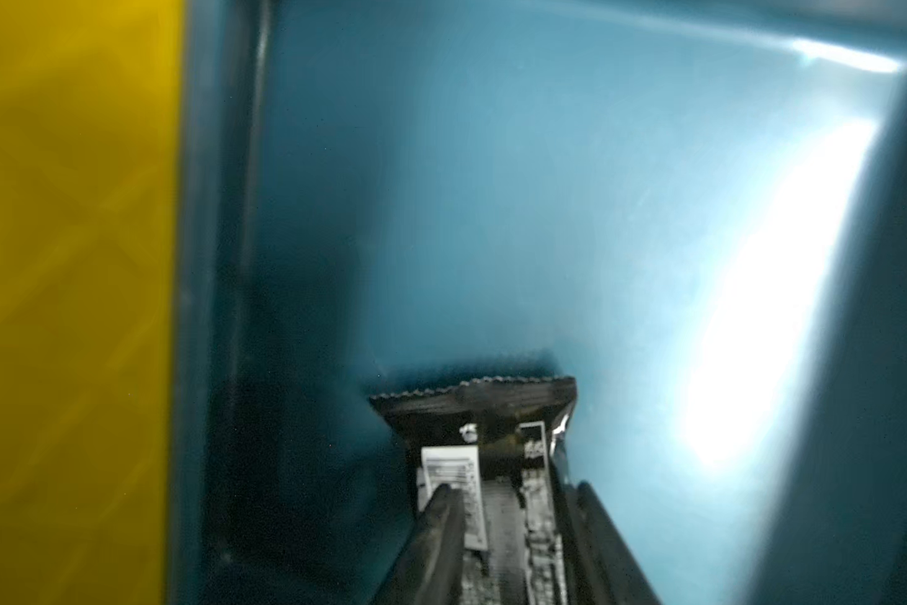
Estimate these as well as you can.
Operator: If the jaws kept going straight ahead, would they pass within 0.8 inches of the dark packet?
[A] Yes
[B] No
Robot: A
